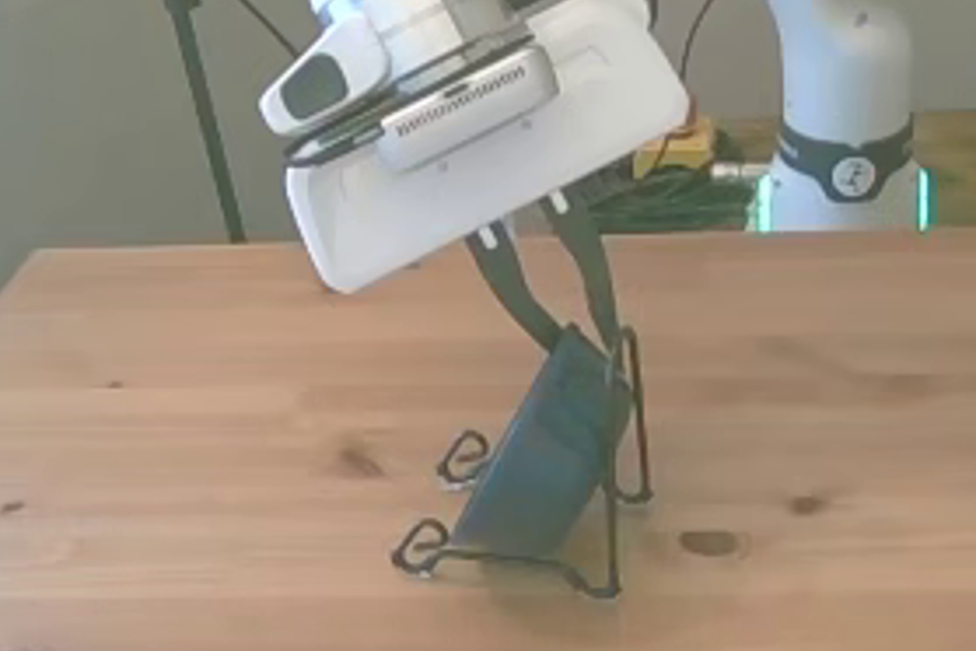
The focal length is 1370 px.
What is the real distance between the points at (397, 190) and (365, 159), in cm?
2.1
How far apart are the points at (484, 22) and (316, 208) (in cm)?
11.9
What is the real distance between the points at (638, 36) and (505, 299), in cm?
14.3
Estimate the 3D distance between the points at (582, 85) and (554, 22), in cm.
3.2
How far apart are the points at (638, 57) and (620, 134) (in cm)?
3.8
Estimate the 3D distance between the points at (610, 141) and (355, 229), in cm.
13.0
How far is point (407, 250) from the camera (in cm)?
66.4
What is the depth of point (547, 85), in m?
0.661
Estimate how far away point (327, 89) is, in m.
0.632
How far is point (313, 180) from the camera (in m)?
0.650
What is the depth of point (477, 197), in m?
0.663
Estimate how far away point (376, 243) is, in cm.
66.1
